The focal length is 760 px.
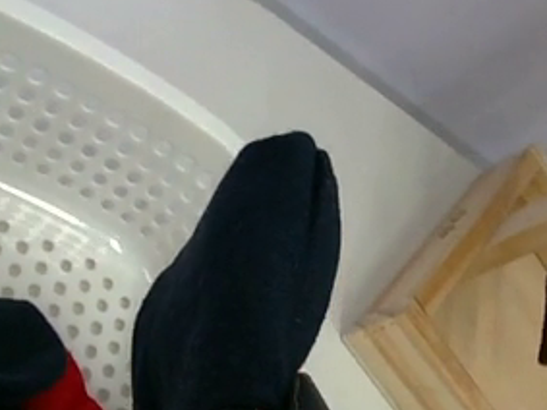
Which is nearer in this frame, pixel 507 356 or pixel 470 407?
pixel 470 407

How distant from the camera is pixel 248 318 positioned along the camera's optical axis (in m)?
0.13

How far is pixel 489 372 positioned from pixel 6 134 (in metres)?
0.34

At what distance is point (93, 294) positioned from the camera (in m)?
0.35

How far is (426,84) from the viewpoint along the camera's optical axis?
582mm

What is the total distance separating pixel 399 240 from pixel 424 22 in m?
0.15

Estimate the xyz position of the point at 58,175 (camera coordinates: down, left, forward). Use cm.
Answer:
(-1.3, 9.6, 34.6)

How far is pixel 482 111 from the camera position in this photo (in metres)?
0.59

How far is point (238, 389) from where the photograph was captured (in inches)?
4.99

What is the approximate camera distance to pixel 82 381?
299mm

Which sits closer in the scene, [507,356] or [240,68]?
[240,68]

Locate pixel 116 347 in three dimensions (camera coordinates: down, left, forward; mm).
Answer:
(65, 72, 345)

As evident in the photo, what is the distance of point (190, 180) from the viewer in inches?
13.31

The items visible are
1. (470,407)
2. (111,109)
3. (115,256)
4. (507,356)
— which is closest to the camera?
(111,109)

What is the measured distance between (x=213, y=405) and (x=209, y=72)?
354 millimetres

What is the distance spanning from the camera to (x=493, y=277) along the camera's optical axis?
1.796 feet

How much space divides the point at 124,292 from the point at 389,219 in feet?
0.70

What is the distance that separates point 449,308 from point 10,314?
1.004 feet

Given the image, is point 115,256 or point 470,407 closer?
point 115,256

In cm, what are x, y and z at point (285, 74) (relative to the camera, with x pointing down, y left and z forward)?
(-8.3, -0.8, 50.3)

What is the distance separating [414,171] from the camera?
547 mm

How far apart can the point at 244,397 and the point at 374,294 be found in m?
0.35

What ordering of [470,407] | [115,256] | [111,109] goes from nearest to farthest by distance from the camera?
[111,109]
[115,256]
[470,407]
